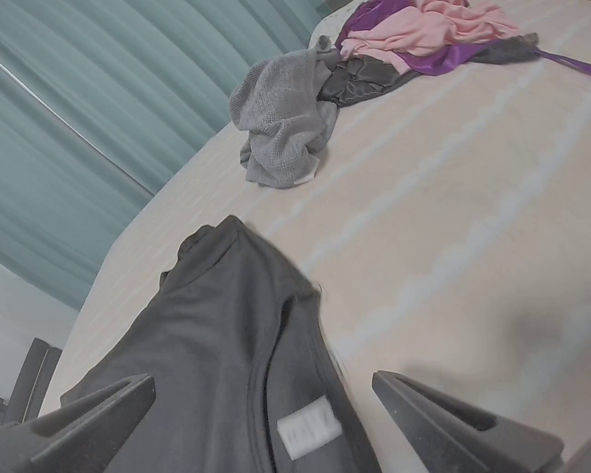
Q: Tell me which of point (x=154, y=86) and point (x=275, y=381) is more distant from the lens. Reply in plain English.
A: Point (x=154, y=86) is deeper.
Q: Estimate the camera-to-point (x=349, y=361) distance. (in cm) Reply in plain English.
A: Roughly 12.8 centimeters from the viewpoint.
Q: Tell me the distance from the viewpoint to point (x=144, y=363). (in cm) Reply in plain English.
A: It's 22.1 centimeters away.
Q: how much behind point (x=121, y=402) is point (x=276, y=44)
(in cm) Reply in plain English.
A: My estimate is 112.7 centimeters.
